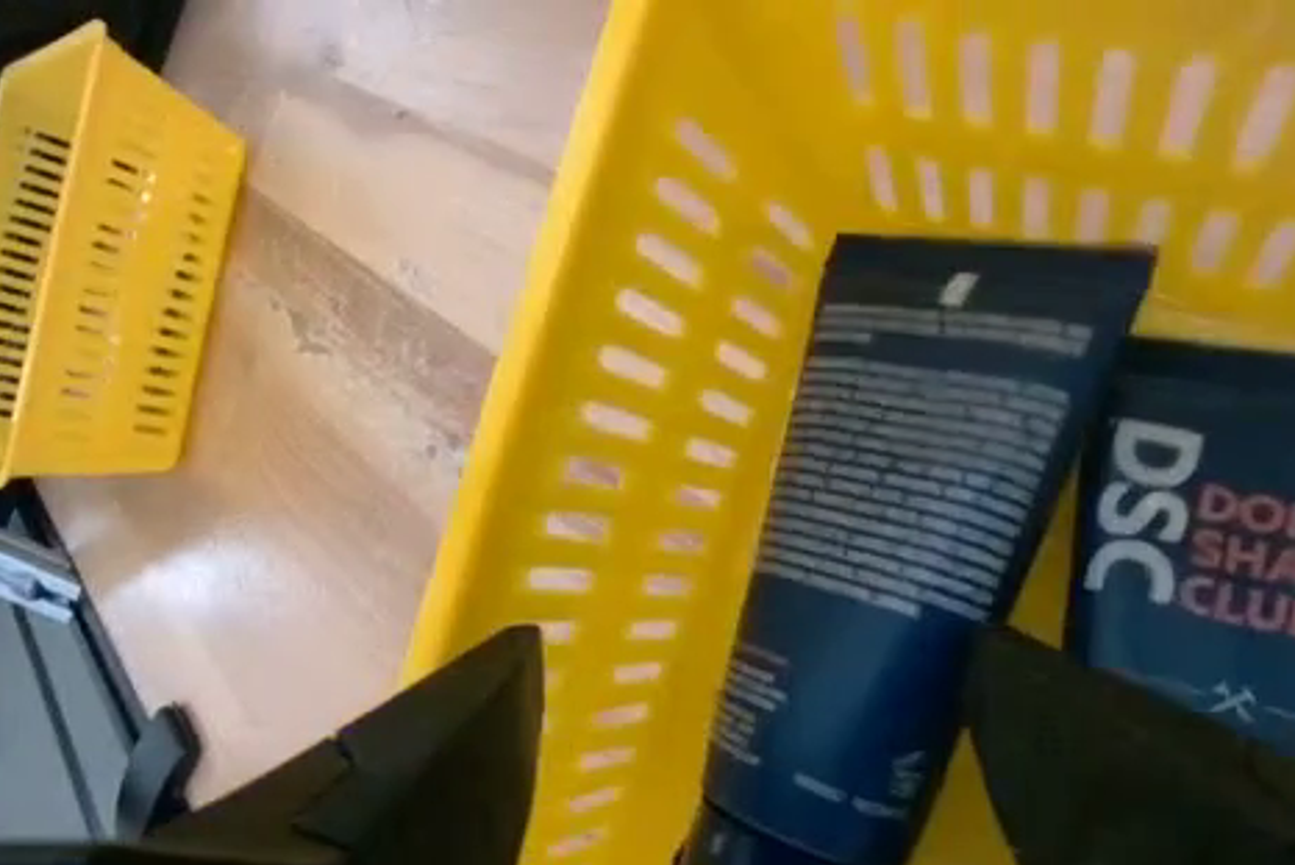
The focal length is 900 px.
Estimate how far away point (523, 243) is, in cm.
22.2
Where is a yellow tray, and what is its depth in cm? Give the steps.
Pixel: (106, 193)
Edges: (45, 473), (133, 63)
Size in the image = √((133 - 45)² + (473 - 63)²) = 419 px
Actual size ≈ 13.7 cm
Distance = focal length × actual size / size in the image = 900 × 13.7 / 419 = 29.4 cm
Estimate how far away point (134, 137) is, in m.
0.294
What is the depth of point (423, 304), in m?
0.245
